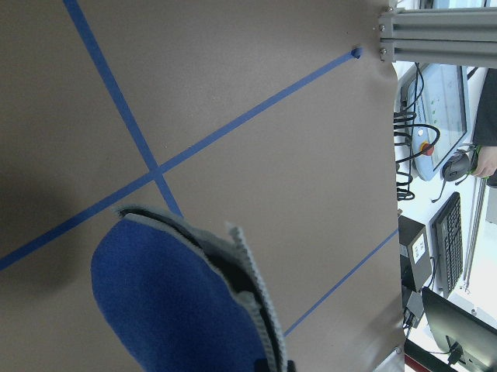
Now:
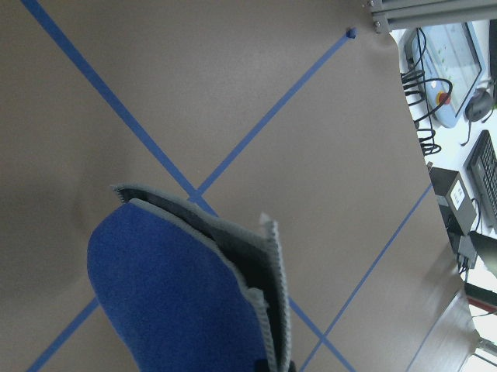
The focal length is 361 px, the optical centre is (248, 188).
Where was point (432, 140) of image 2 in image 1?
[407, 187]
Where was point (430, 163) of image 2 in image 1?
[400, 211]
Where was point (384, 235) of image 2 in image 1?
[342, 269]
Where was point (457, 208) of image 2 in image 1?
[415, 261]
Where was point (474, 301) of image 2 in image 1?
[411, 359]
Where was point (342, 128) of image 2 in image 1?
[325, 146]
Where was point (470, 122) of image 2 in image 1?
[445, 180]
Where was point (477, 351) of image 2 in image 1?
out of view
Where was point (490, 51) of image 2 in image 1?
[477, 115]
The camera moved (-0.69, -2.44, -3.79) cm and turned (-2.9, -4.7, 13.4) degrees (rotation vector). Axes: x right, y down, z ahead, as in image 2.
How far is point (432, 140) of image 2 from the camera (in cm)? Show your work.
Same point in image 1: (407, 187)
Lens distortion: small
Corrected for the turn = (407, 187) rotated by (2.9, 4.7, -13.4) degrees = (437, 126)
Disparity in y = 126 - 140 = -14 px
Pixels from centre = 126 - 188 = -62 px
Depth = (focal length * move down - pixels from centre * move ahead) / disparity = (361 * (-2.44) - (-62) * (-3.79)) / (-14) = (-880.84 - 234.98) / (-14) = -1115.82 / (-14) = 79.7 cm
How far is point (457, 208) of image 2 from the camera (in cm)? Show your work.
Same point in image 1: (415, 261)
Lens distortion: small
Corrected for the turn = (415, 261) rotated by (2.9, 4.7, -13.4) degrees = (462, 200)
Disparity in y = 200 - 208 = -8 px, too small to triangulate
Estimated depth ~ 95.4 cm
